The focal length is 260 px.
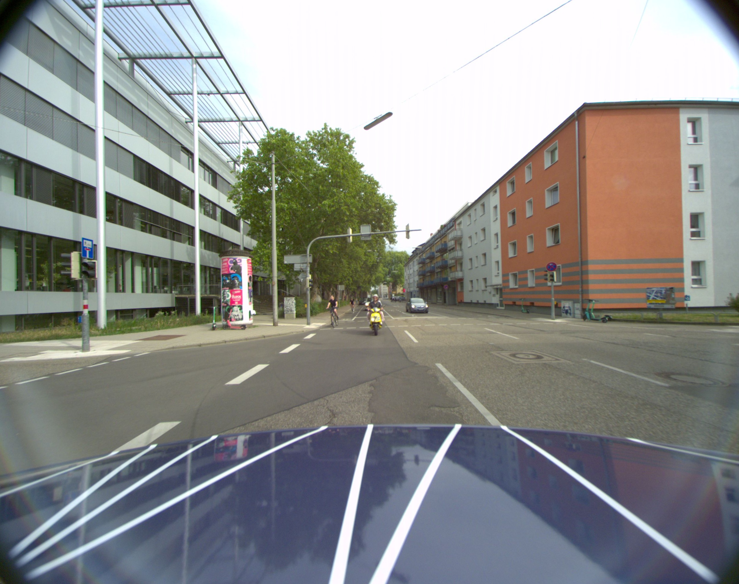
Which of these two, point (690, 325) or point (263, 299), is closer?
point (690, 325)

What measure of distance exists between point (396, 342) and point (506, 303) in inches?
713

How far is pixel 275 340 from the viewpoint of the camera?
1128 centimetres

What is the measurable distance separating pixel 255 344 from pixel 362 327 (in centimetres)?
610

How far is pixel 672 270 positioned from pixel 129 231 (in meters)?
35.5

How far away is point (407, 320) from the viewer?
1983 centimetres

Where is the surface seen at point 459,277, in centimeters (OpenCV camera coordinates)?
(1177, -224, 3447)

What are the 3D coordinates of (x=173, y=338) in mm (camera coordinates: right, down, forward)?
(-8676, 1915, 11419)

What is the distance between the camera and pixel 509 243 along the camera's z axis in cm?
2330

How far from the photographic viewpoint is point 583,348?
27.1 ft

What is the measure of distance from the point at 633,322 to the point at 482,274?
52.9ft

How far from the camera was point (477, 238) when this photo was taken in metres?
30.6

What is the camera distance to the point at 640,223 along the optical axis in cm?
1493

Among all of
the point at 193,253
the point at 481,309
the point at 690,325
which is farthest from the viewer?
the point at 481,309

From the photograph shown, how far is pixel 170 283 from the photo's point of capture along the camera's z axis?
1116 inches

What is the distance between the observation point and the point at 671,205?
48.9 feet

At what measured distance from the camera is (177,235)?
24.1 metres

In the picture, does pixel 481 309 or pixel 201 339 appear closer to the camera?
pixel 201 339

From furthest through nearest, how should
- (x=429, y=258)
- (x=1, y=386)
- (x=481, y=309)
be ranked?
(x=429, y=258)
(x=481, y=309)
(x=1, y=386)

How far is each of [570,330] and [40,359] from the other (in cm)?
2062

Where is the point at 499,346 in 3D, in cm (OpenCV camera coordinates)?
(434, 175, 873)

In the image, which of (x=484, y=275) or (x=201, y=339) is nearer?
(x=201, y=339)

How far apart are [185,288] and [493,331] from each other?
95.4 ft
